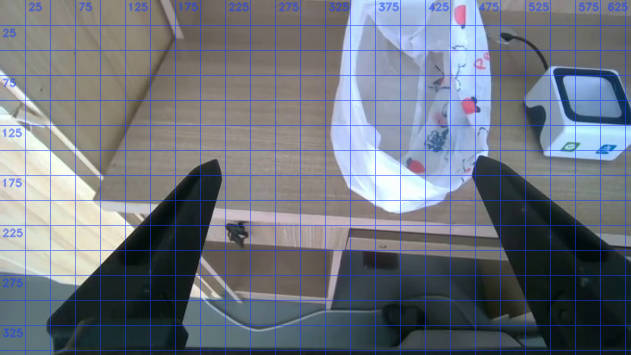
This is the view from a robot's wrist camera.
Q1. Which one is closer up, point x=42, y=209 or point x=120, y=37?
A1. point x=120, y=37

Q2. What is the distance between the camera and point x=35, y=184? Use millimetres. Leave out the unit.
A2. 448

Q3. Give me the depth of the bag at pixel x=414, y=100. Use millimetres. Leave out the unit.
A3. 498

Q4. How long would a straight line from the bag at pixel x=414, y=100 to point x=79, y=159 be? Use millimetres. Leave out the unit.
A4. 469

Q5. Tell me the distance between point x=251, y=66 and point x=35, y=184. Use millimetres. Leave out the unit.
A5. 353

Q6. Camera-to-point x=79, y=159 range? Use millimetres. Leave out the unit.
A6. 411

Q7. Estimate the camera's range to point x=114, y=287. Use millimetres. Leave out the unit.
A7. 74

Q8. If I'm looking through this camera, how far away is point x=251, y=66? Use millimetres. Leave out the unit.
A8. 538

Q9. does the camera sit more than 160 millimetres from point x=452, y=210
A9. Yes.

